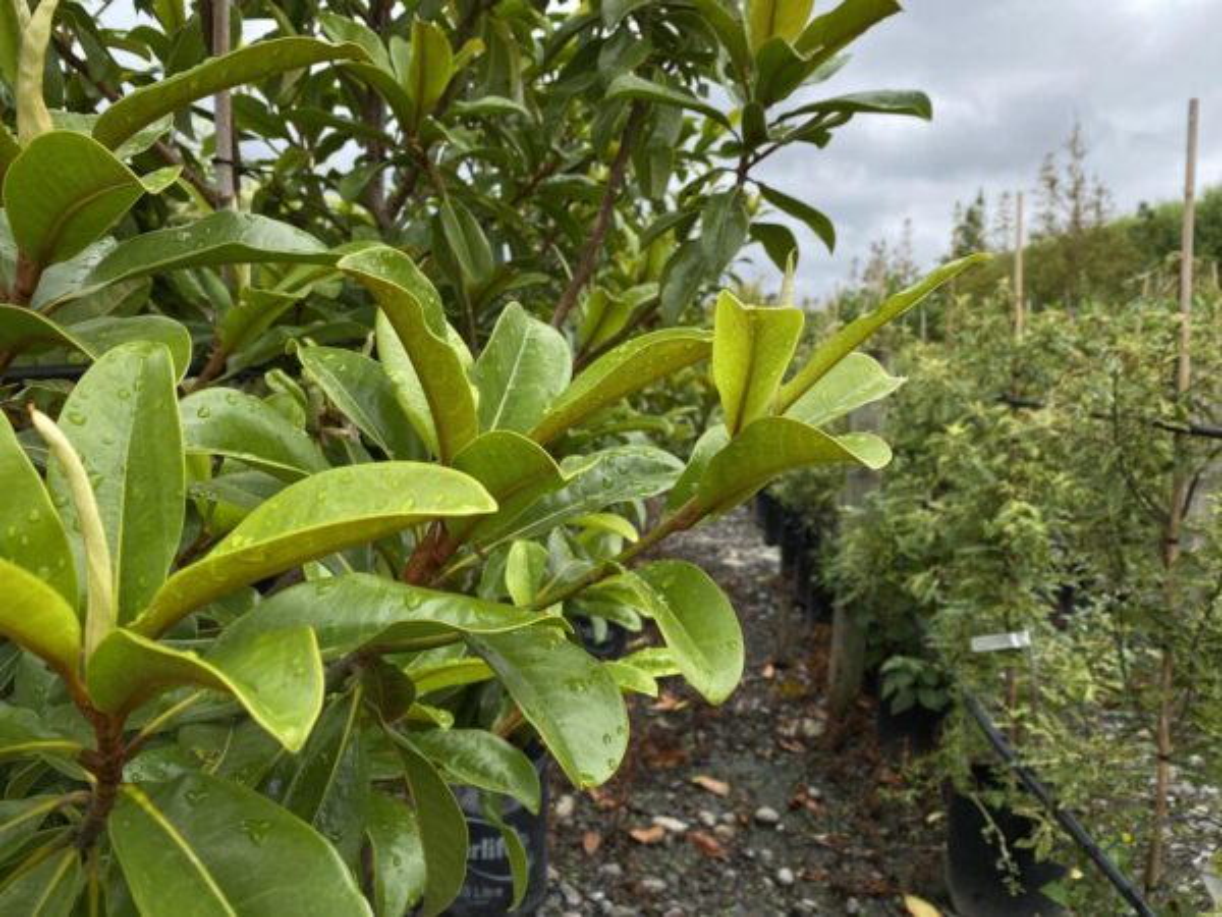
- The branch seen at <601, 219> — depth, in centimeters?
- Roughly 102.5 centimeters.
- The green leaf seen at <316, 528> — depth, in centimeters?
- Roughly 49.6 centimeters.
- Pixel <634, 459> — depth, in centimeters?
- Roughly 66.4 centimeters.
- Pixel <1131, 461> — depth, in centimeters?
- Roughly 137.0 centimeters.
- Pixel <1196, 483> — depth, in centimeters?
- Roughly 137.3 centimeters.
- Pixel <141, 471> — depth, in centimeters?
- Roughly 55.8 centimeters.
